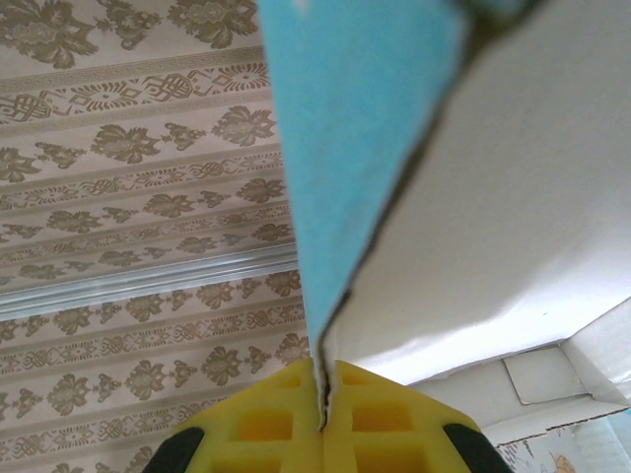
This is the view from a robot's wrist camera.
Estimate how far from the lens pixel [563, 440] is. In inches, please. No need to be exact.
The depth is 8 in.
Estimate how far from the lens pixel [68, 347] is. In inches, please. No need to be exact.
The depth is 28 in.
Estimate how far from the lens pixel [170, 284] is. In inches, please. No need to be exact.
The depth is 29 in.
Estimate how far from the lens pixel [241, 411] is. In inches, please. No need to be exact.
The depth is 3 in.
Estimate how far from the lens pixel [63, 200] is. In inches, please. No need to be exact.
The depth is 20 in.
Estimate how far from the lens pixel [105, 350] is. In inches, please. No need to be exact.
The depth is 28 in.
